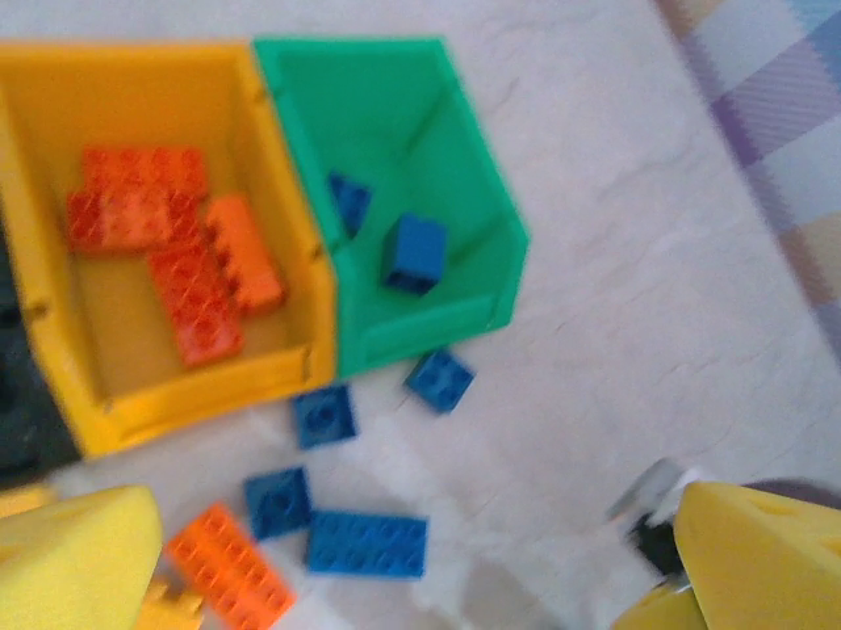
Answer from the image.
which vertical way in the frame should the gripper move to line up with the orange brick located at [217, 558]?
down
In image coordinates, is the end effector's position left of the green bin located at [375, 112]?
No
Could you check if the green bin located at [375, 112] is to the left or right of the orange-yellow bin located at [100, 335] in this image?
right
Should the robot move its gripper left or right to line up with the orange brick located at [217, 558]?
left
To get the orange brick located at [217, 558] onto the orange-yellow bin located at [100, 335], is the required image direction down or up?
up
Up or down: which image direction moves the gripper away from the green bin located at [375, 112]?
down
